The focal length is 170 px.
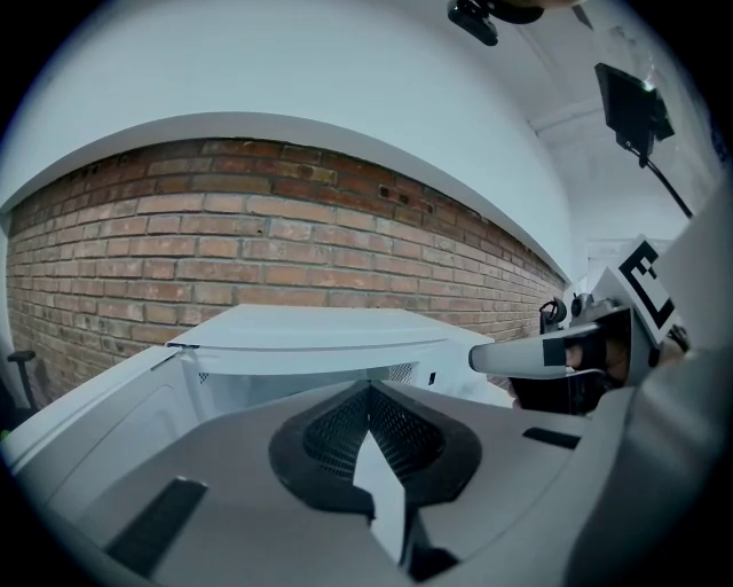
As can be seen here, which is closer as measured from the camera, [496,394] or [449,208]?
[496,394]

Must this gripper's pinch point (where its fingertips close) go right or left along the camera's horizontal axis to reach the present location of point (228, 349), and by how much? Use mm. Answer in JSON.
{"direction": "left", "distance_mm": 144}

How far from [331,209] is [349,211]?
0.176 ft

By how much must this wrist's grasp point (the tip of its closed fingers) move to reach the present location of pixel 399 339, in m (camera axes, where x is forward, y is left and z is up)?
(0.117, -0.037, -0.006)

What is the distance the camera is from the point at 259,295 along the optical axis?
40.1cm

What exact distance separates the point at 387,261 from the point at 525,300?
117.8 centimetres

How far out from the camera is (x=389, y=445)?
0.081 meters

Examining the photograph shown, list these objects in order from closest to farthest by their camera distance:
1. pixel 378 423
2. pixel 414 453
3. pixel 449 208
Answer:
pixel 414 453 → pixel 378 423 → pixel 449 208

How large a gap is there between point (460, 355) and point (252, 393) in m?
0.435

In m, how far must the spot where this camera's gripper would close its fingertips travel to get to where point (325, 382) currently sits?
0.363

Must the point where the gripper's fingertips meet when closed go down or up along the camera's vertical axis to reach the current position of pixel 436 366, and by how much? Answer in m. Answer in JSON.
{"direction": "down", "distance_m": 0.057}

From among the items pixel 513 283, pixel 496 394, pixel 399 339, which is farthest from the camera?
pixel 513 283

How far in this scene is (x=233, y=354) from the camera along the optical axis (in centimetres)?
14.3

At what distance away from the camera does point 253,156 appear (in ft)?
1.149

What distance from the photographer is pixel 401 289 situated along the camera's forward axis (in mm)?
559

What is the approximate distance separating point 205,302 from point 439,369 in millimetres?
541

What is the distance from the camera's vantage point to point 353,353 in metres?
0.193

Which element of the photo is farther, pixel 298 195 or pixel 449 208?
pixel 449 208

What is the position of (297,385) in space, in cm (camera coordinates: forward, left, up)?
(39.2, 17.3, -22.8)

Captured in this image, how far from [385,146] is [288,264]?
395mm

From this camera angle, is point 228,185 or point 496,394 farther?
point 496,394

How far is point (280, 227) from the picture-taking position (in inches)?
15.96

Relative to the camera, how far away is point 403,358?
22.1cm

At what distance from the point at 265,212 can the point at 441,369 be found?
20.55 inches

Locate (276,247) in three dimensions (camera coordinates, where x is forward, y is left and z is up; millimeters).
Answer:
(408, 229, 125)

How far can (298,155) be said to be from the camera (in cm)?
39.6

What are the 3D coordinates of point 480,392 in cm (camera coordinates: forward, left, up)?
(25.6, -20.7, -17.6)
